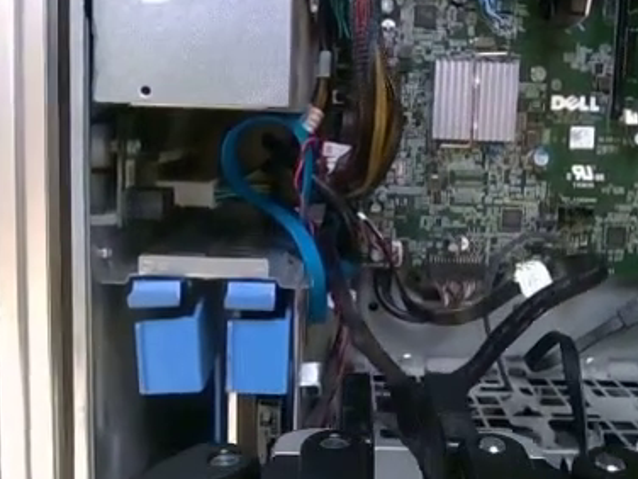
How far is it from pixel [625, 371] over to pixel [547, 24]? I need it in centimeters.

20.1

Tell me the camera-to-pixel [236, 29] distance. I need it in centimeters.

20.5

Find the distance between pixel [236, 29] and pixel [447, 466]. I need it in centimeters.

14.4

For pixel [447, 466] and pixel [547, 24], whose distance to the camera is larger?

pixel [547, 24]

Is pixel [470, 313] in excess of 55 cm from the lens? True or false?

false

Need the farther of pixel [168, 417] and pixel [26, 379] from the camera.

pixel [26, 379]

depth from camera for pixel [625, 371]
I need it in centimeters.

38.4

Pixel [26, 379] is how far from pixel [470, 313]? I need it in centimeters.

26.3

